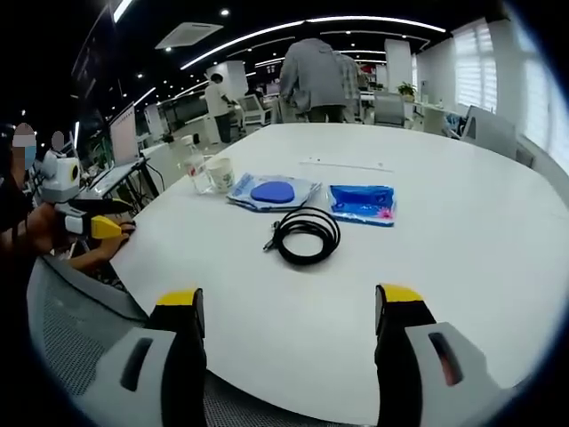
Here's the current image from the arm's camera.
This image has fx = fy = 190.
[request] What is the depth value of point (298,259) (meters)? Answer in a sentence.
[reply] I'd estimate 0.28 m.
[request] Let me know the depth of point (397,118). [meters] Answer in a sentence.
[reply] The depth is 2.10 m.
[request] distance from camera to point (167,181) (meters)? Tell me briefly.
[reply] 1.80 m or so.
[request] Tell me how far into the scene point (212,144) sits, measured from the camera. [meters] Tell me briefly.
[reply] About 3.95 m.
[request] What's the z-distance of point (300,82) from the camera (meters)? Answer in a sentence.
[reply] That's 1.22 m.
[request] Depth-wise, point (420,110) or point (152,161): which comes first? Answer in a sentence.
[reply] That would be point (152,161).
